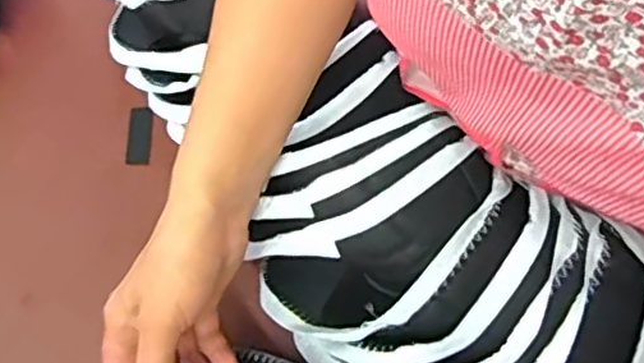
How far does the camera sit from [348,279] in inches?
20.90

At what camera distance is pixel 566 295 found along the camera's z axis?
0.44 m

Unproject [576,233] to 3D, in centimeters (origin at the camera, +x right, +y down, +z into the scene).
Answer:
(15.7, 3.0, 45.4)

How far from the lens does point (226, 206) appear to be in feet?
1.48

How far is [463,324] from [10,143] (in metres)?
0.45

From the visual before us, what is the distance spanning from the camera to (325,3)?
443mm

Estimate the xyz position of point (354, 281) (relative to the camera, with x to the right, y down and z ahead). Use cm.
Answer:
(2.3, 7.0, 53.1)

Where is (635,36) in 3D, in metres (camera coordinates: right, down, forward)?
(0.098, -0.046, 0.225)

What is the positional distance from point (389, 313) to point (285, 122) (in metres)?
0.13

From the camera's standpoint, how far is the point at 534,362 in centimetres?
43.5

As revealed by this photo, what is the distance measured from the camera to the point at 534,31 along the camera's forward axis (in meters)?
0.25

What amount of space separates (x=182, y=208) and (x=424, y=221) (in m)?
0.15

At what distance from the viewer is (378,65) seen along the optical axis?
53.0 centimetres

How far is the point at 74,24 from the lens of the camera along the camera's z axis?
0.70 metres

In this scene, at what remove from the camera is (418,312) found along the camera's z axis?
44.3cm
